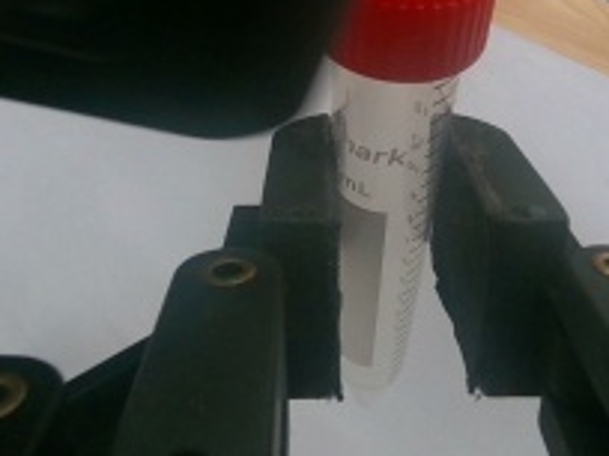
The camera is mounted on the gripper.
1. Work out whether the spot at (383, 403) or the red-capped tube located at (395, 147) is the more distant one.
spot at (383, 403)
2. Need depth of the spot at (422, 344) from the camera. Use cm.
24.1
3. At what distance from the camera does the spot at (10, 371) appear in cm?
6.3
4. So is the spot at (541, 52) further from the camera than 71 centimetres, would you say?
no
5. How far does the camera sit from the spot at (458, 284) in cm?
8.8
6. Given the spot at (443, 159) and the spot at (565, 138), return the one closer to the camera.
spot at (443, 159)
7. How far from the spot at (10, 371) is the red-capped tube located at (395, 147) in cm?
4.8
